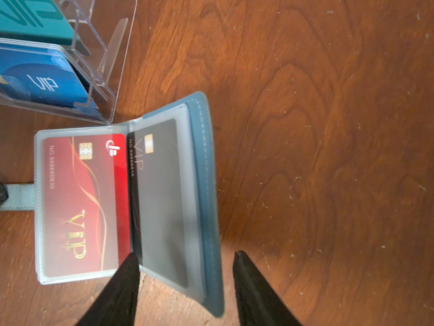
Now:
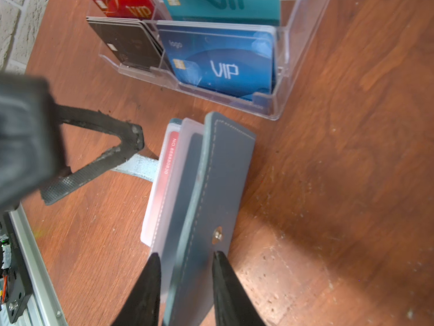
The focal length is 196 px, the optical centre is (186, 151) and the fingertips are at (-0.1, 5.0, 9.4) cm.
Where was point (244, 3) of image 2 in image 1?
[41, 22]
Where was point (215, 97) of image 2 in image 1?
[52, 109]
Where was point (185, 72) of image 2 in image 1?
[10, 86]
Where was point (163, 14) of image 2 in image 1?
out of view
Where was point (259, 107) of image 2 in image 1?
[91, 115]
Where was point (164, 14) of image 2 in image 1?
out of view
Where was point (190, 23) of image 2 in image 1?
out of view
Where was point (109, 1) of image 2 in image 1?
out of view
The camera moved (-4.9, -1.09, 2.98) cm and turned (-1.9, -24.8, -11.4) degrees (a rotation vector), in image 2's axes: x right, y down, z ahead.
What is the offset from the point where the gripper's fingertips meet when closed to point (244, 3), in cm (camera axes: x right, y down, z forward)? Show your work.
Match in image 1: (41, 22)
Lens distortion: small
With the camera's turn undone = (41, 22) rotated by (1.9, 24.8, 11.4) degrees = (166, 19)
Shift in x = 166 − 244 = -78 px
Pixels from centre = 166 − 186 = -20 px
Depth = (focal length × move right − pixels from centre × move ahead) / shift = (196 × (-4.9) − (-20) × 2.98) / (-78) = (-960.4 − (-59.6)) / (-78) = -900.8 / (-78) = 11.5 cm
Right of the camera ≈ 3.4 cm
Down from the camera ≈ -8.1 cm
Offset = (right, down, depth) − fingertips = (3.4, -8.1, 11.5) − (-0.1, 5.0, 9.4) = (3.5, -13.1, 2.1) cm
If I closed now, would that point be between the fingertips? no
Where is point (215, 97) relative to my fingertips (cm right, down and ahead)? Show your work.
Match in image 1: (52, 109)
Lens distortion: small
With the camera's turn undone = (52, 109) rotated by (1.9, 24.8, 11.4) degrees = (161, 95)
Shift in x = 161 − 215 = -54 px
Pixels from centre = 161 − 186 = -25 px
Depth = (focal length × move right − pixels from centre × move ahead) / shift = (196 × (-4.9) − (-25) × 2.98) / (-54) = (-960.4 − (-74.5)) / (-54) = -885.9 / (-54) = 16.4 cm
Right of the camera ≈ 2.4 cm
Down from the camera ≈ -4.3 cm
Offset = (right, down, depth) − fingertips = (2.4, -4.3, 16.4) − (-0.1, 5.0, 9.4) = (2.5, -9.3, 7.0) cm
If I closed now, would that point be between the fingertips? no
